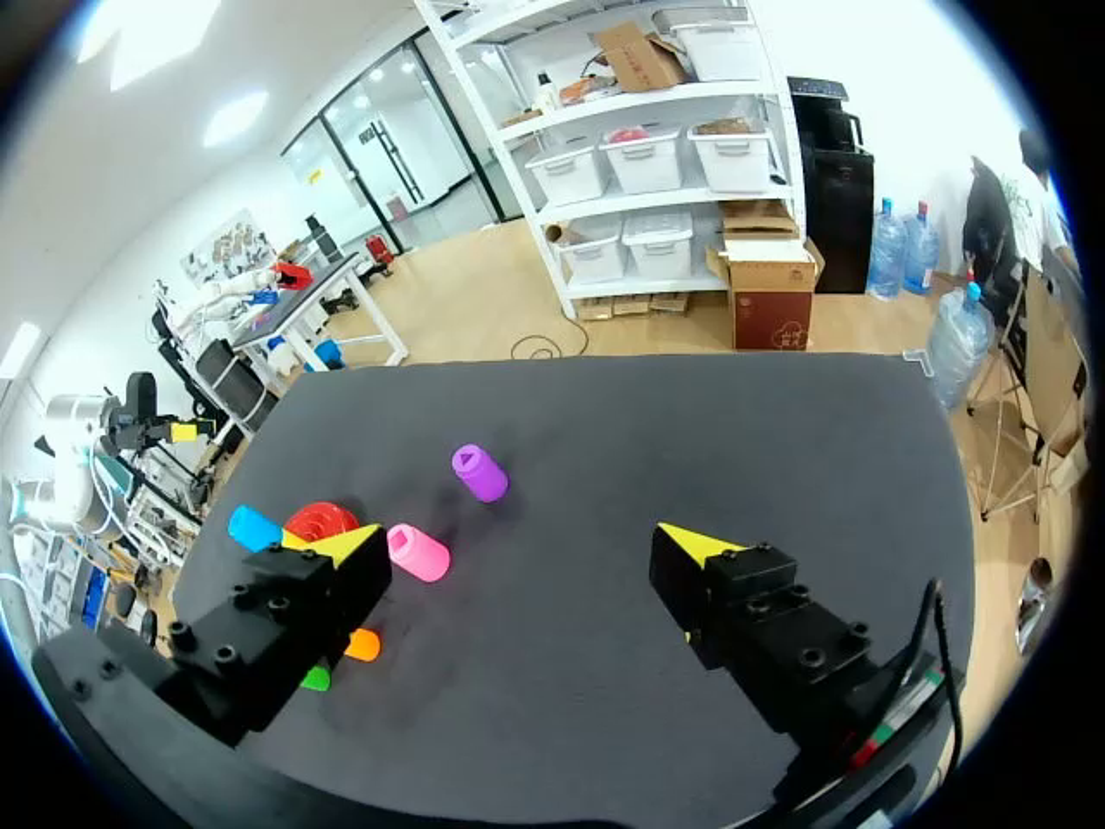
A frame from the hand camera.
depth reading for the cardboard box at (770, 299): 106.9 cm
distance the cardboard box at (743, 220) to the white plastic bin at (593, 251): 70.3 cm
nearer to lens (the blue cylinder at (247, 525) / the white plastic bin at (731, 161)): the blue cylinder
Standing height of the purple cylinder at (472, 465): 5.2 cm
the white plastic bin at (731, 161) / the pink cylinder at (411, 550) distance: 143.7 cm
